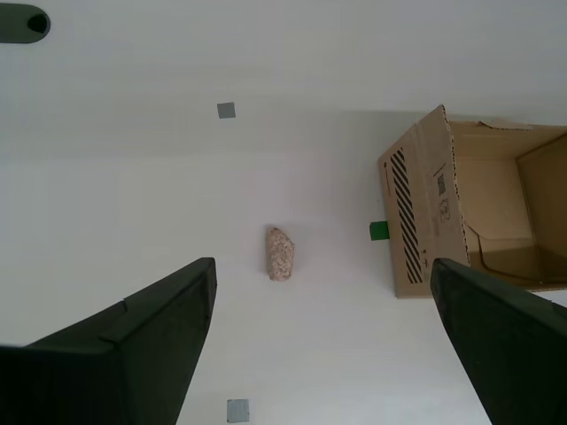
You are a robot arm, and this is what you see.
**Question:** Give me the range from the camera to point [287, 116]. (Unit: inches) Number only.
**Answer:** 19.0

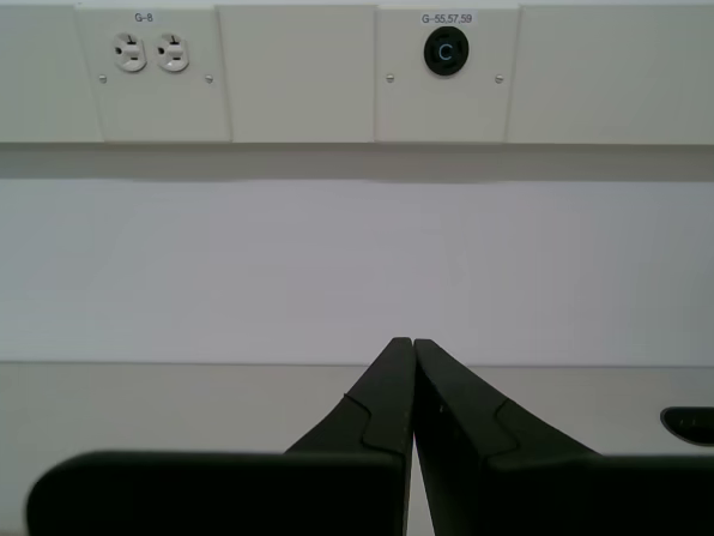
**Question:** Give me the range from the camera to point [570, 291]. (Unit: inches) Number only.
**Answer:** 22.0

